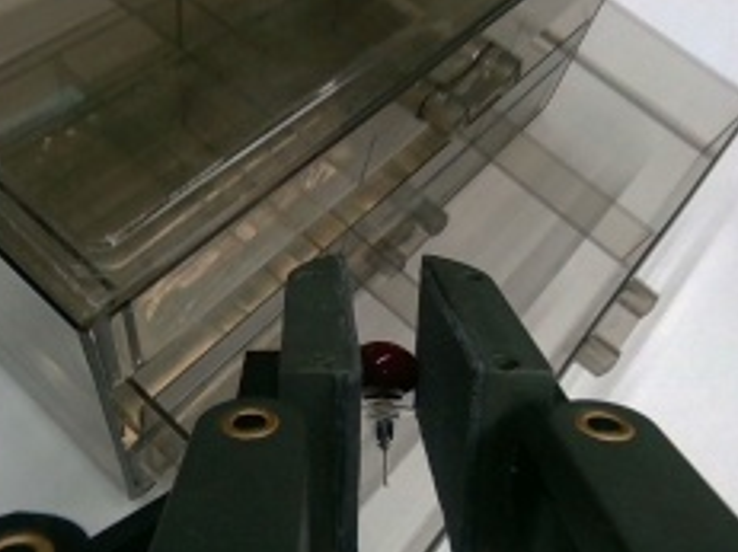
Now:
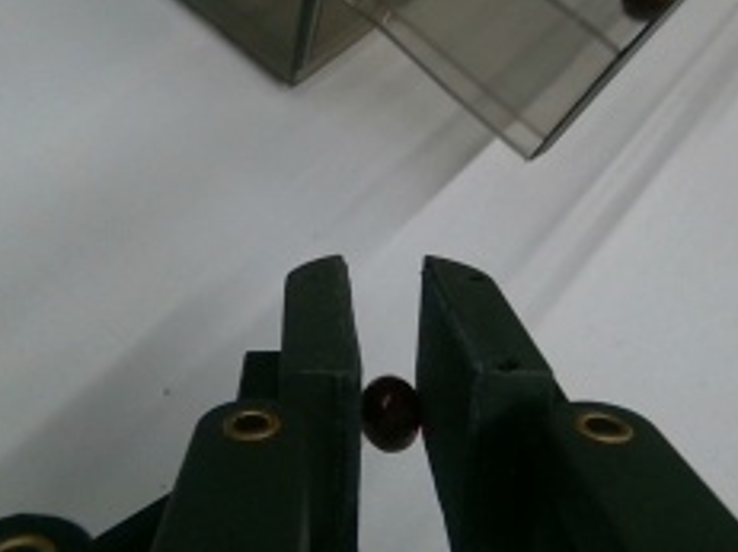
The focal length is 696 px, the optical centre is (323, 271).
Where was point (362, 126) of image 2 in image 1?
hidden
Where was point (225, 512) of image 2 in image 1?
on the gripper
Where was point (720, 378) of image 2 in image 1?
out of view
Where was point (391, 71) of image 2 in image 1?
hidden
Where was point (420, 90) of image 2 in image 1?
hidden
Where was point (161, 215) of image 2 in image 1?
out of view
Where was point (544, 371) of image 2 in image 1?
on the gripper
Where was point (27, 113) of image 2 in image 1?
out of view
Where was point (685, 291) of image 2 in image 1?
out of view
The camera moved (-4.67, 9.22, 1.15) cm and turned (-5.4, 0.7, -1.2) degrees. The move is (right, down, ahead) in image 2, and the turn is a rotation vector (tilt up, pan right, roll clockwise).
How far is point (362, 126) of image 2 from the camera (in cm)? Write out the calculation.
In image 1: hidden, so can't triangulate
Depth by eye ≈ 18.8 cm
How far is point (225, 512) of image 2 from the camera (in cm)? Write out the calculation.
In image 1: it moves with the camera, so can't triangulate
Depth by eye ≈ 5.9 cm
